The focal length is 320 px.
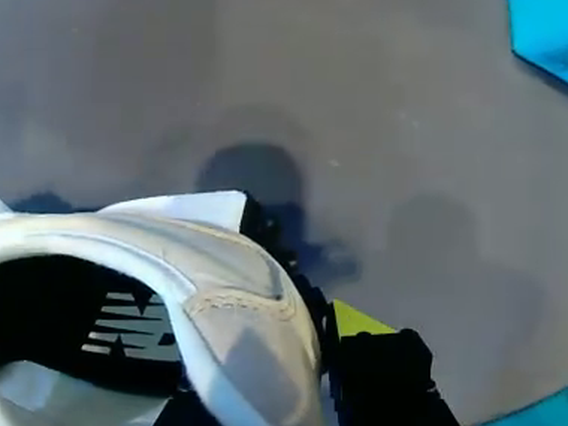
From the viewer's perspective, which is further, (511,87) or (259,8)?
(511,87)

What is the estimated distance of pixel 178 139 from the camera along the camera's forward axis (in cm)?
19.1

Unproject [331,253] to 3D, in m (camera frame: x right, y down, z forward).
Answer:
(0.032, 0.028, 0.210)

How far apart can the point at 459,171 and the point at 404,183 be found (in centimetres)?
4.9

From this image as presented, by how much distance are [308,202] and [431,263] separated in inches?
4.19

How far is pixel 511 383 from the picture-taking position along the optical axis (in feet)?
0.838

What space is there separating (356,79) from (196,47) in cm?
11.0

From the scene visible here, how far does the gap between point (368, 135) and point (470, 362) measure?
237 mm

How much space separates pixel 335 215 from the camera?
20.6cm

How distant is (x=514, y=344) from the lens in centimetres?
24.4

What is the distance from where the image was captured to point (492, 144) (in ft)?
0.677

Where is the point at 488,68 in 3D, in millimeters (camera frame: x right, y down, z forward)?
(165, -116, 196)

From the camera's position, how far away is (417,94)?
0.196m

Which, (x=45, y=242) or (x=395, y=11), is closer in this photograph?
(x=45, y=242)

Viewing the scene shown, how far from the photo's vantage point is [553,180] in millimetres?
217

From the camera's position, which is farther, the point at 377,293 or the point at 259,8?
the point at 377,293

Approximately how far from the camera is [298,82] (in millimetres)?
190

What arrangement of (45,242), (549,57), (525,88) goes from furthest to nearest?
(525,88)
(549,57)
(45,242)

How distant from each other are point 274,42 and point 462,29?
0.153 meters

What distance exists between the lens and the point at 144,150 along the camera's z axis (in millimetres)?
191

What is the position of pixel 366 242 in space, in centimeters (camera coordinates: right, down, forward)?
(5.7, 2.1, 21.1)

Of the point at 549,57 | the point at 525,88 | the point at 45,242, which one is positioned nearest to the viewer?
the point at 45,242

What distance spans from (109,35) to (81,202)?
4.79 inches
